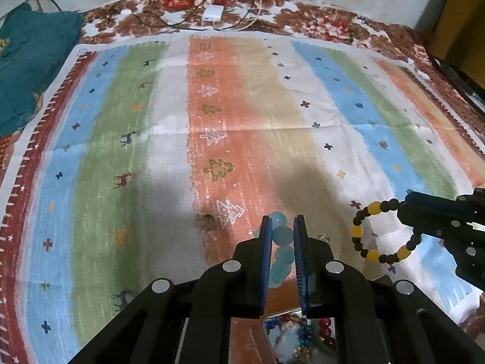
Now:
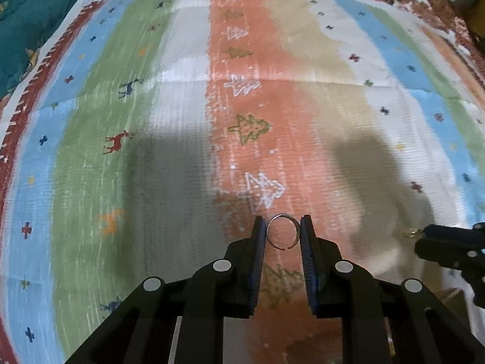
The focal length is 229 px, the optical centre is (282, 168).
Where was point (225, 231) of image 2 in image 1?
[203, 240]
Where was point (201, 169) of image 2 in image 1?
[186, 198]
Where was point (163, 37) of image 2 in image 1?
[151, 95]
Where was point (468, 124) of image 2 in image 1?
[416, 146]
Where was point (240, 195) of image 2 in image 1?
[212, 215]
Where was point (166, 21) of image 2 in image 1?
[153, 80]
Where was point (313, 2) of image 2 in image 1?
[274, 54]
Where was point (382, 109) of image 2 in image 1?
[325, 145]
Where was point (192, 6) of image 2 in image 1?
[173, 66]
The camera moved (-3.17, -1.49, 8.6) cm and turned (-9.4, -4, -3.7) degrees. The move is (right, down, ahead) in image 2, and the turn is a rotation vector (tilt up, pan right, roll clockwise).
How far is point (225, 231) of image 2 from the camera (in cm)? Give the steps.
In image 1: (203, 240)
Lens distortion: too large to triangulate
Depth by eye ~ 17.9 cm
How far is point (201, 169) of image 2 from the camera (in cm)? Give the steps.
In image 1: (186, 198)
Lens distortion: too large to triangulate
Depth by eye ~ 20.0 cm
